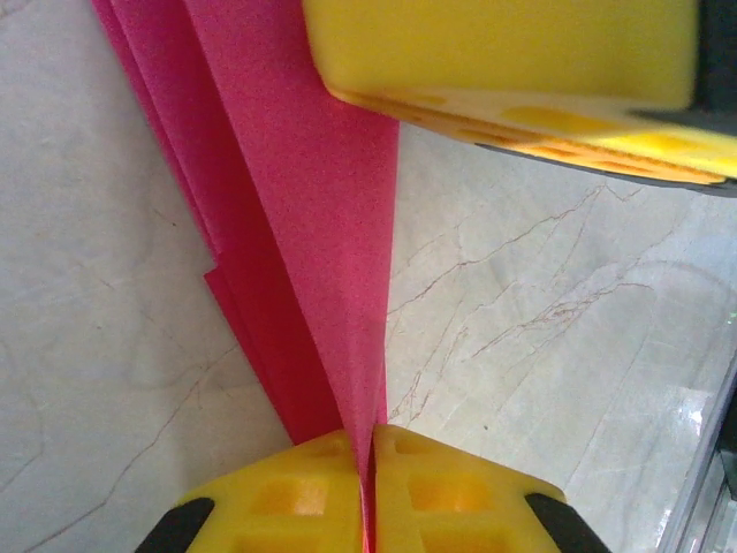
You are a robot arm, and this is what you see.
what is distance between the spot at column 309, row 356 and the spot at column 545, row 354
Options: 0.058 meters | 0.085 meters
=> 0.085 meters
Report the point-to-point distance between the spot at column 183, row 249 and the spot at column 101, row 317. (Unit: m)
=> 0.015 meters
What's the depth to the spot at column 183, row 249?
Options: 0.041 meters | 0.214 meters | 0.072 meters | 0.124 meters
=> 0.072 meters
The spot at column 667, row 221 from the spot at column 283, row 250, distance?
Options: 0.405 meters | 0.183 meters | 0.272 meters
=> 0.183 meters
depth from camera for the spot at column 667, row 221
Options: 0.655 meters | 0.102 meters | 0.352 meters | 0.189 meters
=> 0.189 meters
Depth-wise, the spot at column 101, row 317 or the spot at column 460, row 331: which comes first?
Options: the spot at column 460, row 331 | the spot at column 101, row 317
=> the spot at column 101, row 317
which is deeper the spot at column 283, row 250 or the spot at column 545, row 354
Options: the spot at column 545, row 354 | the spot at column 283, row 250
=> the spot at column 545, row 354
